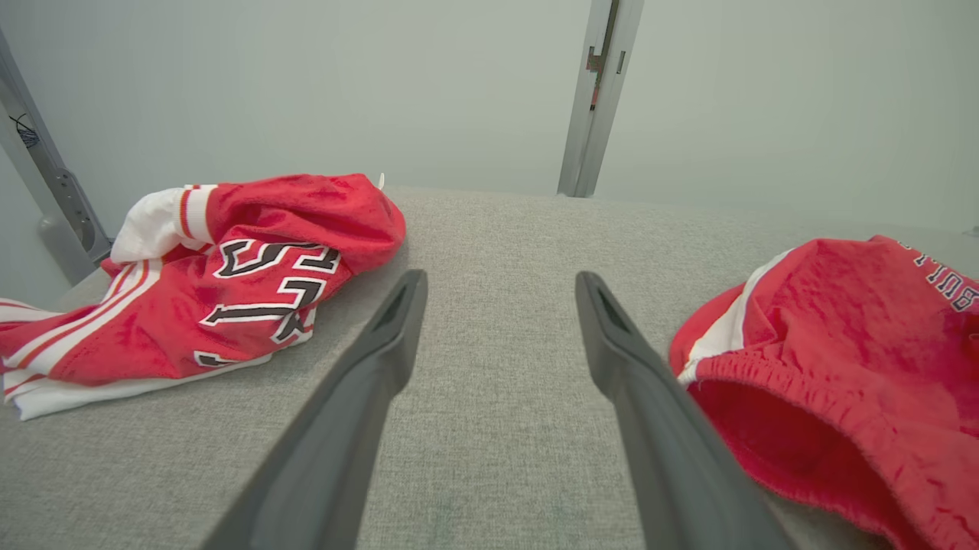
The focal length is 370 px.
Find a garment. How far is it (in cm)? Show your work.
Pixel: (235, 253)
Endpoints: (174, 189), (220, 372)
Apparent span = √((220 − 174)² + (372 − 189)²) = 189 px
Actual span ≈ 9.8 cm
Distance from the camera = focal length × actual span ÷ apparent span = 370 × 9.8 ÷ 189 = 19.2 cm
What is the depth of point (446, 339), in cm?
22.6
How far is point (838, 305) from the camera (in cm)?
21.9
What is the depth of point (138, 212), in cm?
21.3
